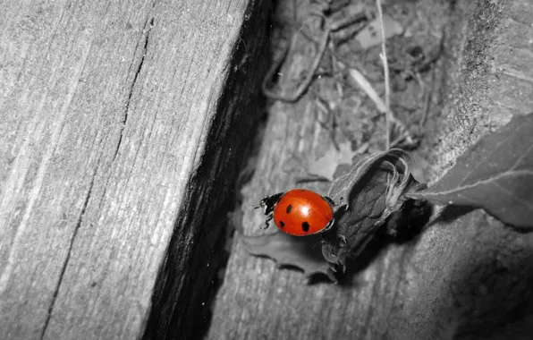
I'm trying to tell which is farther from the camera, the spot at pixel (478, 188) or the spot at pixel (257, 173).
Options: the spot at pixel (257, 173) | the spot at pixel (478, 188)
the spot at pixel (257, 173)
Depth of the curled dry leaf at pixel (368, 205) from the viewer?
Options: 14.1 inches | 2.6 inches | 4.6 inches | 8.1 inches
2.6 inches
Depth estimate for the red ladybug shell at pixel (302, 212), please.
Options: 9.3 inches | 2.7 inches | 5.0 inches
2.7 inches
